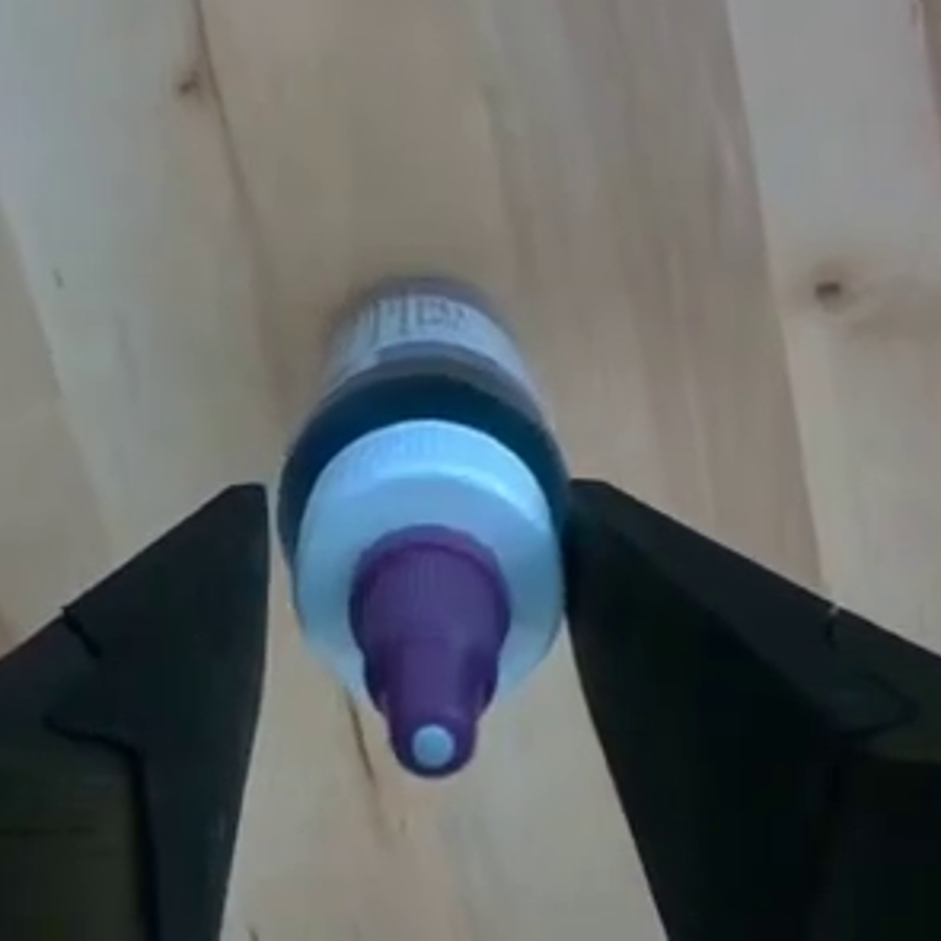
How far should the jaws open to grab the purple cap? about 11 mm
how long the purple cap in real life about 21 mm
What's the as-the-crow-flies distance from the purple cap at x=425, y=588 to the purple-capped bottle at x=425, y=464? about 12 mm
